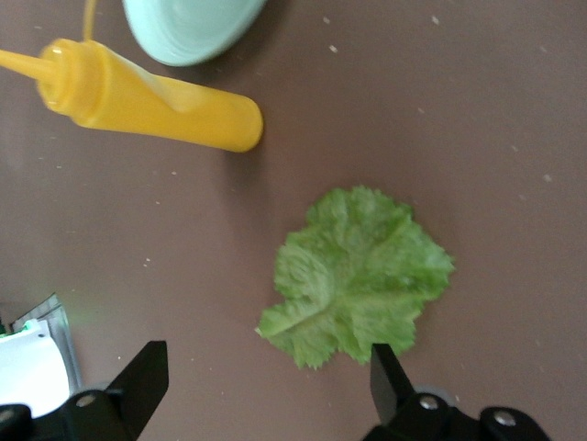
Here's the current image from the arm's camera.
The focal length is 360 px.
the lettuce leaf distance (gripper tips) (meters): 0.106
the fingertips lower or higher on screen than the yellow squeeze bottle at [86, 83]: lower
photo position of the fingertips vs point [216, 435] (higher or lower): higher
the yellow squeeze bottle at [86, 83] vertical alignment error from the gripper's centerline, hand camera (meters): up: 0.129
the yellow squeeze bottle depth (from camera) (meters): 0.183
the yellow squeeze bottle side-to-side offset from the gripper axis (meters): left: 0.098
